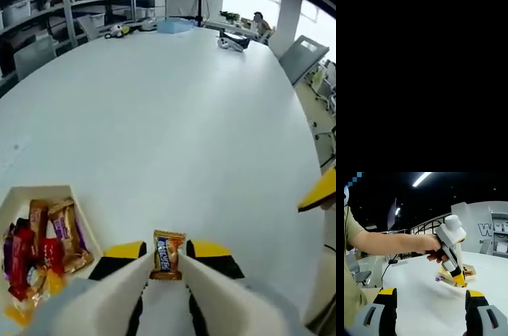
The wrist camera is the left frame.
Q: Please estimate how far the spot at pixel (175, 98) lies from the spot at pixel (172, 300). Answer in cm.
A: 33.4 cm
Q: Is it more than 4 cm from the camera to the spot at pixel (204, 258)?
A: Yes
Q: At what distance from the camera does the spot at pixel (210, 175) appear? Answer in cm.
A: 21.5 cm
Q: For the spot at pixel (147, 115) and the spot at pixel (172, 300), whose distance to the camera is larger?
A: The spot at pixel (147, 115)
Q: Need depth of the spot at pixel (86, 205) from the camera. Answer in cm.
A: 18.6 cm
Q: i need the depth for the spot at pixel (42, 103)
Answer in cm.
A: 32.8 cm
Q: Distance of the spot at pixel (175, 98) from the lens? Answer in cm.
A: 31.5 cm
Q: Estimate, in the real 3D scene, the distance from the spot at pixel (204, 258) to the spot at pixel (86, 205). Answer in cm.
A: 16.3 cm
